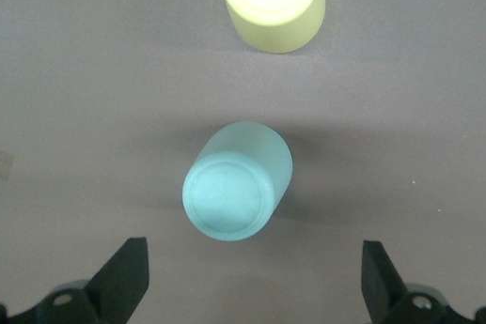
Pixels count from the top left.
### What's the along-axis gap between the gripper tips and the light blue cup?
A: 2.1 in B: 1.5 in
A

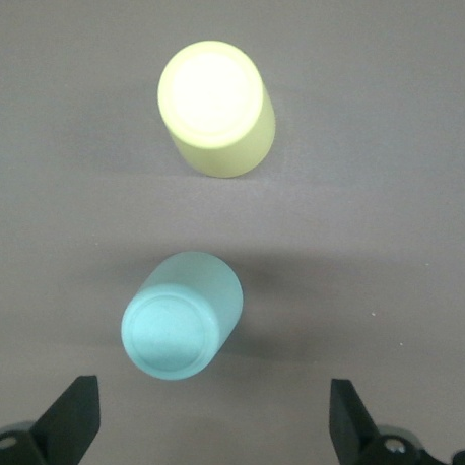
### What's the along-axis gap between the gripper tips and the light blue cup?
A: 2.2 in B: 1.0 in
A

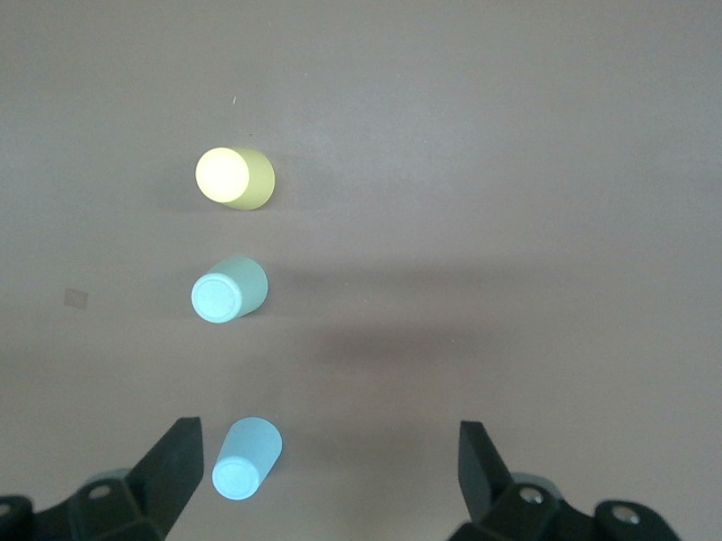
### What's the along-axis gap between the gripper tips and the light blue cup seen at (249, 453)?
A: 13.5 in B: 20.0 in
A

